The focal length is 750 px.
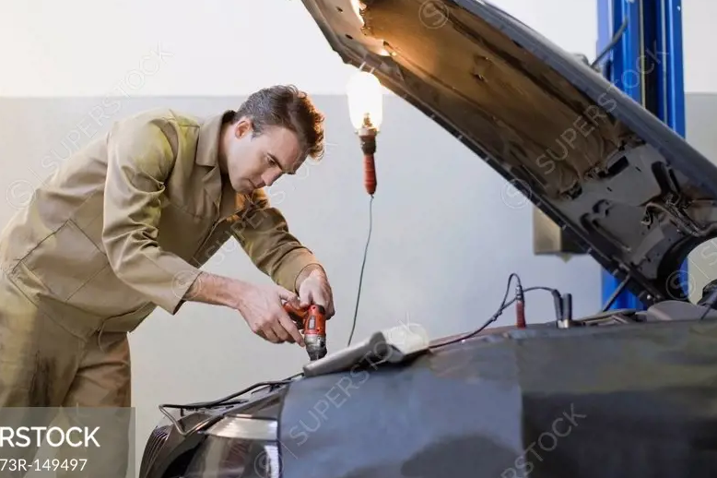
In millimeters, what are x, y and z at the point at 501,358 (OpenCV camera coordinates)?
(201, 168, 1064)

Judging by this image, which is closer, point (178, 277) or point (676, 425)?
point (676, 425)

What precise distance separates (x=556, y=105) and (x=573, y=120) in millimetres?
45

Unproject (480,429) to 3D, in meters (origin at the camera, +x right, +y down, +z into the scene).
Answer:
(0.16, 0.26, 1.02)

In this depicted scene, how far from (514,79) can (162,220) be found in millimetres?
1101

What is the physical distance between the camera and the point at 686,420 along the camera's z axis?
1.02m

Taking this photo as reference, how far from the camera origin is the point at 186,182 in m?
2.08

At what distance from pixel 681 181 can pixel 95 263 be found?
1584 mm

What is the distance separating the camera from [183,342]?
316cm

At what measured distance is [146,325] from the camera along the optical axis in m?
3.15

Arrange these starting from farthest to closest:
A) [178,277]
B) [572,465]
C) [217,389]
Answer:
[217,389] > [178,277] > [572,465]

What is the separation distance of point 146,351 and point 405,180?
1315mm

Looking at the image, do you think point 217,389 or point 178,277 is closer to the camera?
point 178,277

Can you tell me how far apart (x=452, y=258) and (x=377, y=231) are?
13.5 inches

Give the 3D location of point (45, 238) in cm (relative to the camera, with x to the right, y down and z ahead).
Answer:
(-91, 0, 216)

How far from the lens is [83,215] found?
2.16 meters

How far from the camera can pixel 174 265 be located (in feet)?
5.75

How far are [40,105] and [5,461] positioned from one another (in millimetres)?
1668

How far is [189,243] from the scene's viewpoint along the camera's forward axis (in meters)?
2.21

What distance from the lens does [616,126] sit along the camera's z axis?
1.30 m

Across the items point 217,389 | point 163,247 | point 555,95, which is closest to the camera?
point 555,95

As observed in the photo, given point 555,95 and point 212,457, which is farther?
point 555,95

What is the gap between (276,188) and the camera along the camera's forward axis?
3226 mm
